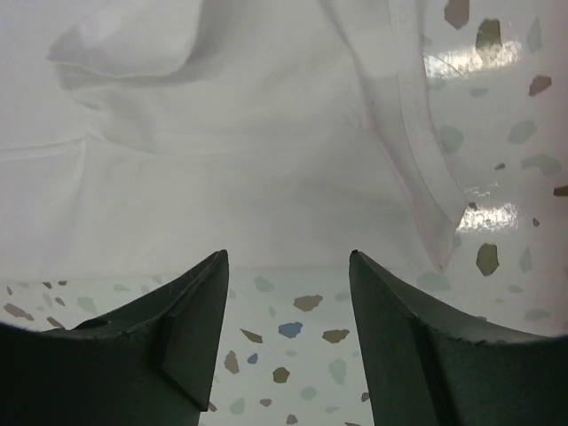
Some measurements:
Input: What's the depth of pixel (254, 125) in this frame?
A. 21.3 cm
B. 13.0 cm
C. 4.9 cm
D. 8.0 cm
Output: A
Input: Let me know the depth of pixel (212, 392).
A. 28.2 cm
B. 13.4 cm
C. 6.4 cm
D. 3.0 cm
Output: A
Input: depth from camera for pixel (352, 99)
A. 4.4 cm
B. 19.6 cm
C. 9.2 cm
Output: B
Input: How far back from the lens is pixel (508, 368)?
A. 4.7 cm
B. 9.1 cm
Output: A
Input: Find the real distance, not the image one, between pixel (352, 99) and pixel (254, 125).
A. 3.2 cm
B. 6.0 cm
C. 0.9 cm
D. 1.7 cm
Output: B
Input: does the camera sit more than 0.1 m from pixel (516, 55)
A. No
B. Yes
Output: B
